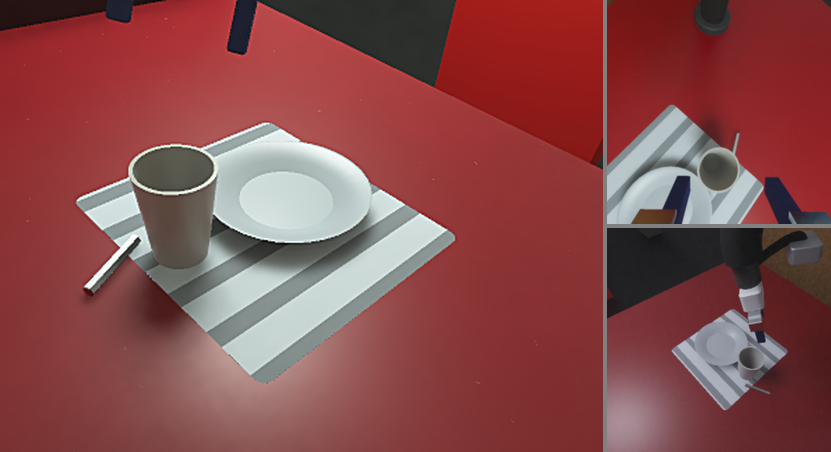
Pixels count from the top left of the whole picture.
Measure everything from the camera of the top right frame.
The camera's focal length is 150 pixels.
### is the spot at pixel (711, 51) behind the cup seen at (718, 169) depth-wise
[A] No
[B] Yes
[B] Yes

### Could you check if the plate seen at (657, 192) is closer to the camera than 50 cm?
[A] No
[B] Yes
[B] Yes

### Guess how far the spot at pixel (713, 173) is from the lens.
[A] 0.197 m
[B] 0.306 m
[B] 0.306 m

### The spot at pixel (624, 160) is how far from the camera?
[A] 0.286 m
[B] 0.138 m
[A] 0.286 m

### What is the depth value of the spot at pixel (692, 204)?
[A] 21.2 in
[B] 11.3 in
[B] 11.3 in

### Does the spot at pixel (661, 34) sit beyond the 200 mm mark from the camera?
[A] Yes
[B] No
[A] Yes

